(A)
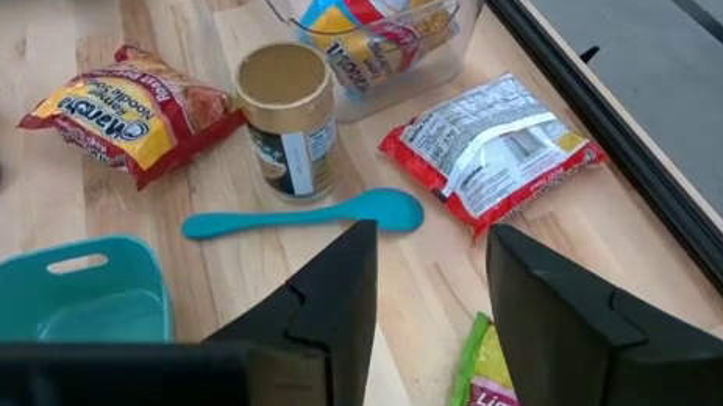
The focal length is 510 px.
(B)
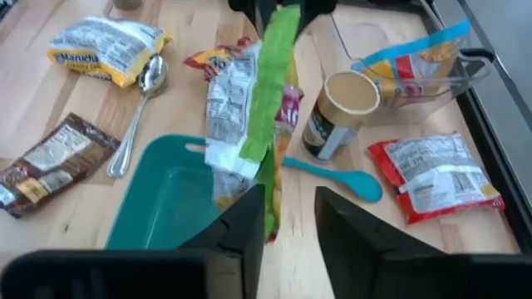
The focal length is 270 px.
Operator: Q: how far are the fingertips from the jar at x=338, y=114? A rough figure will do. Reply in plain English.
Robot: 18 cm away.
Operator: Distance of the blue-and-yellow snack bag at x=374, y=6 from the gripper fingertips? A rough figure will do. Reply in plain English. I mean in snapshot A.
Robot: Roughly 28 cm.
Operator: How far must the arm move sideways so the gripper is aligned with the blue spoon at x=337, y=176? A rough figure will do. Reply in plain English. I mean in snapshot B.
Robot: Roughly 8 cm to the right for the blue spoon at x=337, y=176.
